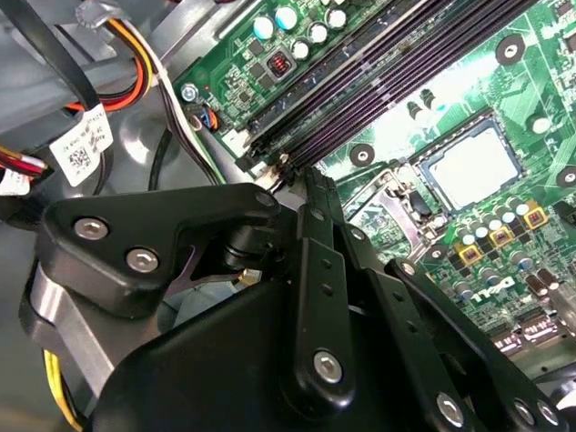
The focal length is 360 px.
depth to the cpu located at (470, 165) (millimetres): 171
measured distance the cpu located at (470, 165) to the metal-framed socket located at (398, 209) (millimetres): 40
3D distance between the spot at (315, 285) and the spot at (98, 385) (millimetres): 47
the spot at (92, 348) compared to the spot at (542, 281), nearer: spot at (92, 348)
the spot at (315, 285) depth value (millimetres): 83
